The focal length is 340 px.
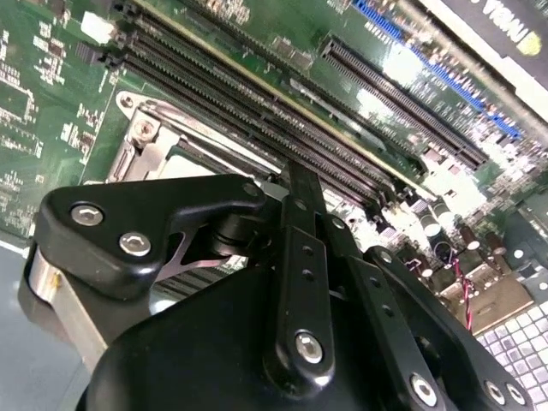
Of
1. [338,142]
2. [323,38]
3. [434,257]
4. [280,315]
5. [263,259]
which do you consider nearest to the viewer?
[280,315]

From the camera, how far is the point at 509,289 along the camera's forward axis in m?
0.18

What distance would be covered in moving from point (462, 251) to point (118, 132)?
0.637ft

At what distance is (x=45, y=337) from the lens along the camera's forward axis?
0.18 m

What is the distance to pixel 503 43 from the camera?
68 mm

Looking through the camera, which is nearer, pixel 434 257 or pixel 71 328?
pixel 71 328

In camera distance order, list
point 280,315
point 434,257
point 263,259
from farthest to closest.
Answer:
1. point 434,257
2. point 263,259
3. point 280,315

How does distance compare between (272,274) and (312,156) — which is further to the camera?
(312,156)

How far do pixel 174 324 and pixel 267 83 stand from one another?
3.17 inches

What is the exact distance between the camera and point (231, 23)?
0.13 metres

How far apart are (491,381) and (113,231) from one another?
0.09 metres

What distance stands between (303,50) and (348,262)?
3.43 inches

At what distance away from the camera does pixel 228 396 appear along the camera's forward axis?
5.5 cm

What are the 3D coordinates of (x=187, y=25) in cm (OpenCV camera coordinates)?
(-2.6, -5.6, 10.5)

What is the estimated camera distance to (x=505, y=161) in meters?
0.16

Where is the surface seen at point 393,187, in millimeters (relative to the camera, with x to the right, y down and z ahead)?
(60, -8, 168)

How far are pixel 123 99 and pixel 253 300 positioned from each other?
11.8 cm

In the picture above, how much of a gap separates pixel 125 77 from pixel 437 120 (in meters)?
0.13

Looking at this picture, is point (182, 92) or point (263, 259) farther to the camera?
point (182, 92)

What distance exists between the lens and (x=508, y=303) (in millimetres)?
174

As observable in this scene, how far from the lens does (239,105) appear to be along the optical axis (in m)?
0.14

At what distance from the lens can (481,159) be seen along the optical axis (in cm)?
14.9

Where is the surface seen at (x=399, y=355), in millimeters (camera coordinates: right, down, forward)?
(26, 31, 69)
